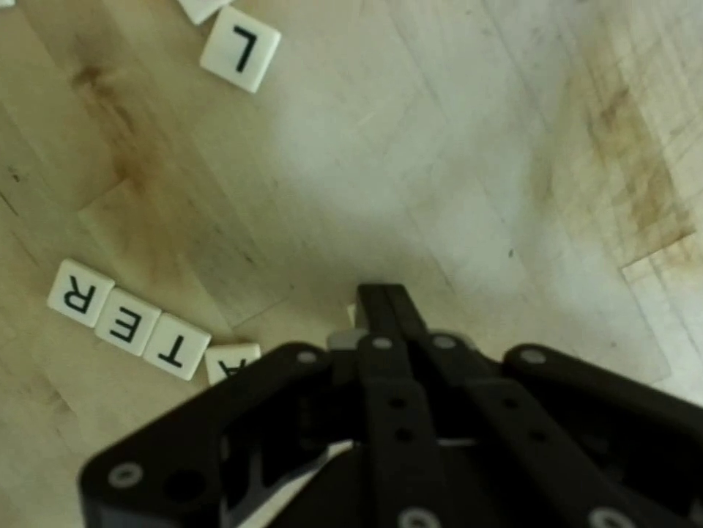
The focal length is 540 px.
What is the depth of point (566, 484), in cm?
7.5
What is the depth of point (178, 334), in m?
0.183
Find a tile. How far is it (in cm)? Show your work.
Position in the image: (243, 41)
Endpoints: (211, 34), (270, 64)
Size in pixels = √((270 - 211)² + (64 - 34)²) = 66 px
Actual size ≈ 1.9 cm
Distance = focal length · actual size / size in pixels = 540 · 1.9 / 66 = 15.5 cm
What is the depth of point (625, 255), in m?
0.164
